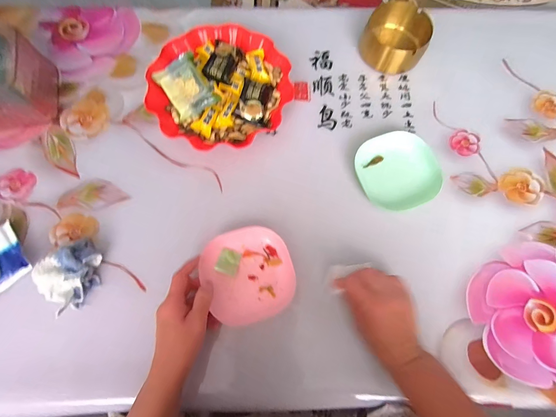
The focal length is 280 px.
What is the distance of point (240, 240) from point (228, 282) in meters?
0.063

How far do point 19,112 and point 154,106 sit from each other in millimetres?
209

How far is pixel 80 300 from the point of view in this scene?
1.282 feet

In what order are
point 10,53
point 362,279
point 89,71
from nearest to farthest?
point 362,279 < point 10,53 < point 89,71

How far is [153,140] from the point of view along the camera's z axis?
1.558 feet

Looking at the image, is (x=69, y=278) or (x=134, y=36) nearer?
(x=69, y=278)

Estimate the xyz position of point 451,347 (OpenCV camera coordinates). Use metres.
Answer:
(0.246, 0.196, 0.396)

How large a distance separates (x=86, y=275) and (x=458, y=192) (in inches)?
22.97

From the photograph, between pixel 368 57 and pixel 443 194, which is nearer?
pixel 443 194

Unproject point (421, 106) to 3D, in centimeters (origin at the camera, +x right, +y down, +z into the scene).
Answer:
(25.6, -18.1, 49.9)

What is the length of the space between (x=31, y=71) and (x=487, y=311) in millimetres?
781

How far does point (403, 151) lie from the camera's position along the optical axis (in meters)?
0.461

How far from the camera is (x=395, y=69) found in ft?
1.697

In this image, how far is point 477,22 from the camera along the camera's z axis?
0.539 m

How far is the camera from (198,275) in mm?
386

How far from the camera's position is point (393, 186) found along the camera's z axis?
0.452m

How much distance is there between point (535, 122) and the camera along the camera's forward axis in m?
0.494

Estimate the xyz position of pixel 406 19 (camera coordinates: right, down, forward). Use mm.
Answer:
(228, -336, 499)

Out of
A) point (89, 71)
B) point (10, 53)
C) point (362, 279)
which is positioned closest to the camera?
point (362, 279)

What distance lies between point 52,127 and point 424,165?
2.027 feet

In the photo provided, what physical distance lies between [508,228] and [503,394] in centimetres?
23.8

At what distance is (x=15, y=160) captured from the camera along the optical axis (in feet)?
1.515
